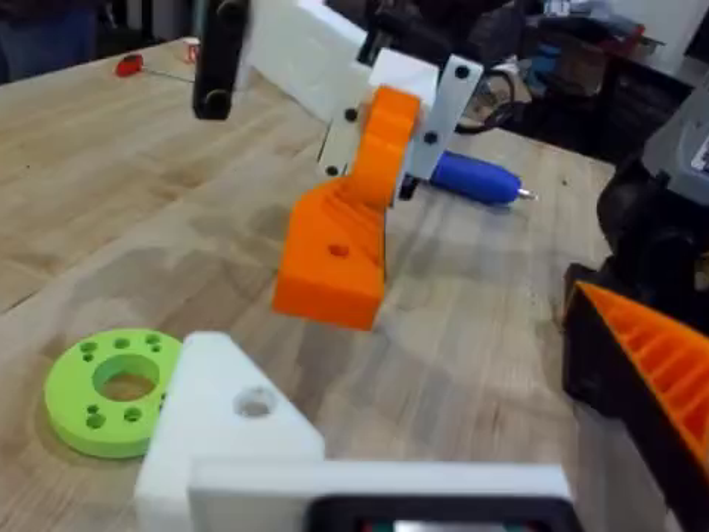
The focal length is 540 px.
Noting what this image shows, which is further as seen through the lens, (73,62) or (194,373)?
(73,62)

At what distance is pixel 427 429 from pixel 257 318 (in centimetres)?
15.1

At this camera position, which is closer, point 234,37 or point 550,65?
point 234,37

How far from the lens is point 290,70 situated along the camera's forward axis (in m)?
0.348

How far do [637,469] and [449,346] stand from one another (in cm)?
15.2

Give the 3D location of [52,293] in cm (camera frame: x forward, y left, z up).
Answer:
(38.4, 22.3, -2.0)

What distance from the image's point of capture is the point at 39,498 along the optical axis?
26.6 centimetres

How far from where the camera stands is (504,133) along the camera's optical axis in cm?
92.0

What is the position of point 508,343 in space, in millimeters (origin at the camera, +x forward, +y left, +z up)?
(465, -131, -66)

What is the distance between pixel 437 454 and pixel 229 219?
0.295 metres

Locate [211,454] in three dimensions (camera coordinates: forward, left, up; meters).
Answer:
(0.091, 0.025, -0.033)

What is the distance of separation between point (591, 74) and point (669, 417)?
1.972 m

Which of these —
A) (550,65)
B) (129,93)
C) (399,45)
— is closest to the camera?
(399,45)

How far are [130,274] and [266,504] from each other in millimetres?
377

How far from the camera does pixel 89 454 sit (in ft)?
0.953

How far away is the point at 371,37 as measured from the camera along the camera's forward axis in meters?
0.297

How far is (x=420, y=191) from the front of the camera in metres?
0.670

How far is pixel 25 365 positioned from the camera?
32.8 cm

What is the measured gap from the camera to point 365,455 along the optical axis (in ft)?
1.106

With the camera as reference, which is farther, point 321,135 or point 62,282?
point 321,135

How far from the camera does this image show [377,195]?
23.0 centimetres

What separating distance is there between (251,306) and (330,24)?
0.705 feet

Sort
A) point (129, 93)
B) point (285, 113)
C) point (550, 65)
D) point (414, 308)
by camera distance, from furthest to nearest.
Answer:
point (550, 65) > point (285, 113) > point (129, 93) > point (414, 308)
